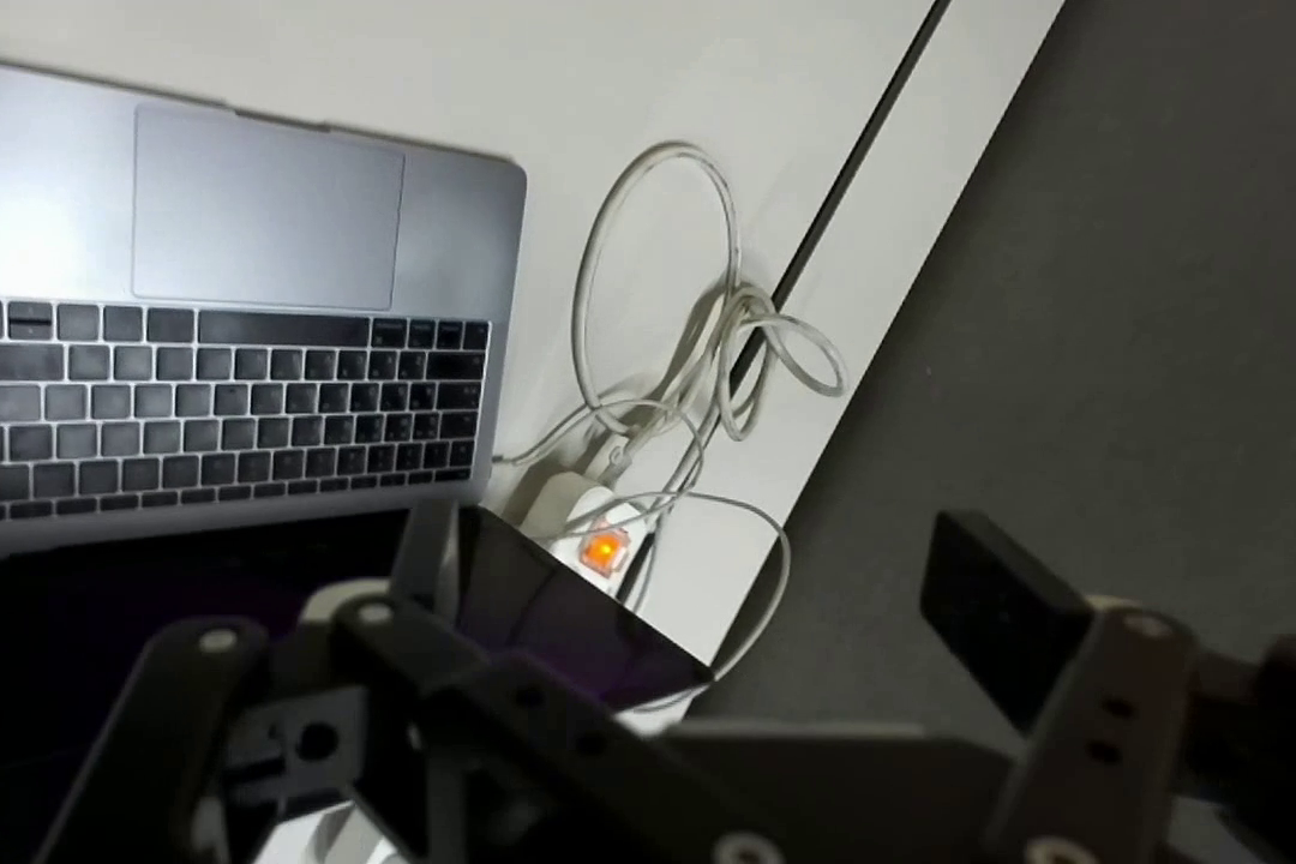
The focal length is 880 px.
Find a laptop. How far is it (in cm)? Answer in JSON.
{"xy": [210, 277], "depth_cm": 43.1}
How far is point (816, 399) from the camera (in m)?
0.790
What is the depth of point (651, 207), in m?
0.603
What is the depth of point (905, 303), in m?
0.838
